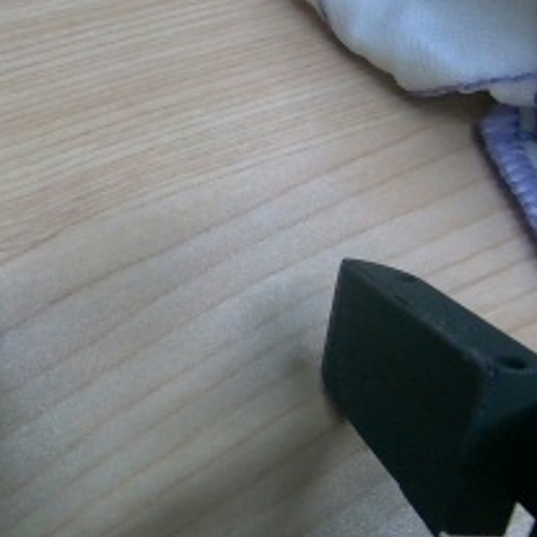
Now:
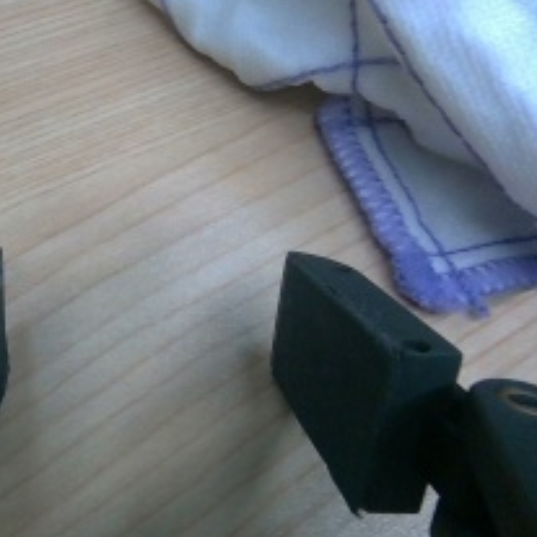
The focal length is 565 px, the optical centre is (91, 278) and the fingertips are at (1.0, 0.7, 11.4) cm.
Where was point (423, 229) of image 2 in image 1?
out of view
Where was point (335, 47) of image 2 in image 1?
[523, 56]
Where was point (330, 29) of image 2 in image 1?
[517, 36]
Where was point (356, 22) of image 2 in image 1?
out of view
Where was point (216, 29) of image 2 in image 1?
[380, 30]
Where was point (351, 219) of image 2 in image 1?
[517, 236]
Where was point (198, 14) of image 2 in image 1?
[360, 13]
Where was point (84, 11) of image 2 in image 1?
[229, 2]
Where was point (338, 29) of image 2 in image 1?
[526, 37]
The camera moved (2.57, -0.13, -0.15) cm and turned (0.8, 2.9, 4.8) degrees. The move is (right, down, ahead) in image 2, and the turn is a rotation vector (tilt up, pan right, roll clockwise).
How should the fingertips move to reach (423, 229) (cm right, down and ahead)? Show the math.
Match in image 1: out of view, so can't triangulate
Depth by eye ≈ 12.0 cm
Right of the camera = (x - centre x) × depth / focal length = (423 - 91) × 12.0 / 565 = 7.1 cm
Down from the camera = (y - centre y) × depth / focal length = (229 - 278) × 12.0 / 565 = -1.0 cm
From the fingertips = (right, down, depth) - fingertips = (7.1, -1.0, 12.0) - (1.0, 0.7, 11.4) = (6.1, -1.7, 0.6) cm
Would the fingertips close on that exact spot? no
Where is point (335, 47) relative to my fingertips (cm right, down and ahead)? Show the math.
Match in image 1: (523, 56)
Lens distortion: small
With the camera's turn undone = (523, 56) rotated by (-0.8, -2.9, -4.8) degrees = (459, 40)
Disparity in x = 459 - 335 = 124 px
Pixels from centre = 459 - 91 = 368 px
Depth = (focal length × move right - pixels from centre × move ahead) / disparity = (565 × 2.57 - 368 × (-0.15)) / 124 = (1452.05 - (-55.2)) / 124 = 1507.25 / 124 = 12.2 cm
Right of the camera = (x - centre x) × depth / focal length = (335 - 91) × 12.2 / 565 = 5.3 cm
Down from the camera = (y - centre y) × depth / focal length = (47 - 278) × 12.2 / 565 = -5.0 cm
From the fingertips = (right, down, depth) - fingertips = (5.3, -5.0, 12.2) - (1.0, 0.7, 11.4) = (4.3, -5.7, 0.8) cm
Would the fingertips close on that exact spot? no
